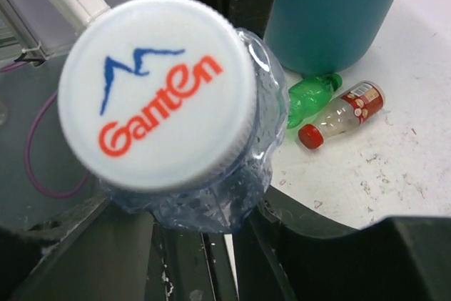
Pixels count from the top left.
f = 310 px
For an observer way out past the white cap near <158, 84> and the green bottle near <312, 91>, facing the camera, which would be the foreground object, the green bottle near <312, 91> or the white cap near <158, 84>?
Answer: the green bottle
Would the white cap near <158, 84> need a longer hook than the green bottle near <312, 91> to pull it in to the camera?
Answer: no
If an object at the centre and the green bottle near <312, 91> were listed from right to left, would the green bottle near <312, 91> be listed after or before the centre object?
Answer: before
Were the green bottle near <312, 91> swapped with the white cap near <158, 84>, would the green bottle near <312, 91> move toward the right side of the frame?
Answer: no
